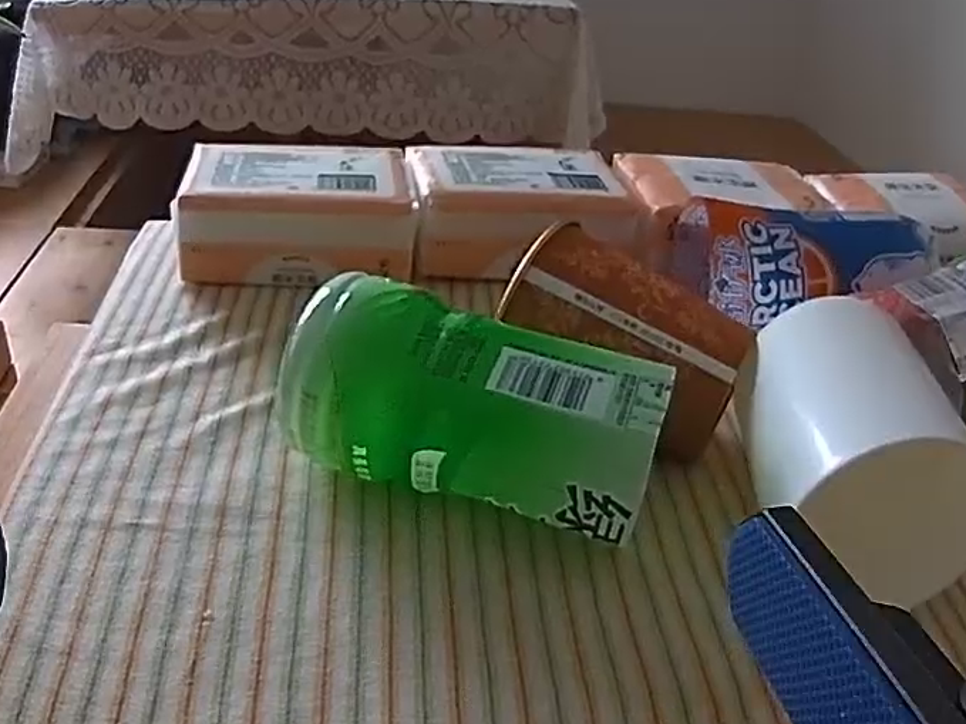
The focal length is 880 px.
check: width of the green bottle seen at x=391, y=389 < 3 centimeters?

No

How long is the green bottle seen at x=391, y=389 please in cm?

11.5 centimeters

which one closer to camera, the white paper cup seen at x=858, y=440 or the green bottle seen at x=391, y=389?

The white paper cup

